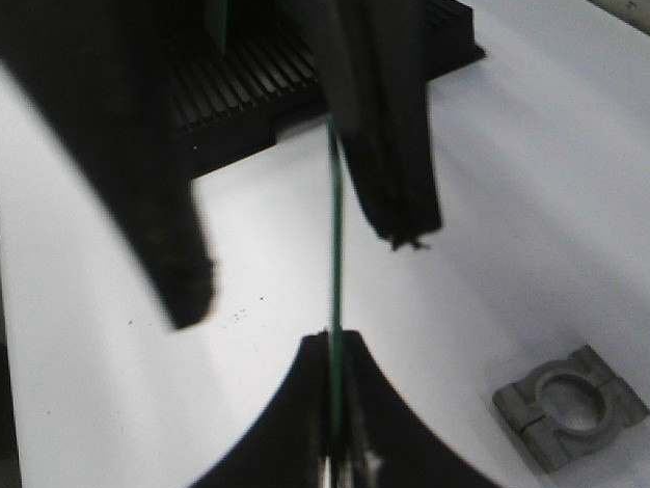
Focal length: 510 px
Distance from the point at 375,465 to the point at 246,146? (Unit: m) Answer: 0.315 m
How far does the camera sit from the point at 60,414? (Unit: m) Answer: 0.266 m
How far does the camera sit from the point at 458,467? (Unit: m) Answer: 0.066 m
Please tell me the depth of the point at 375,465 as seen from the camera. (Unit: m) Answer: 0.067 m
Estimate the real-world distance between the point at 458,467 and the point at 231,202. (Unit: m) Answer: 0.288 m
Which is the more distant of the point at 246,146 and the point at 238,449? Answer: The point at 246,146
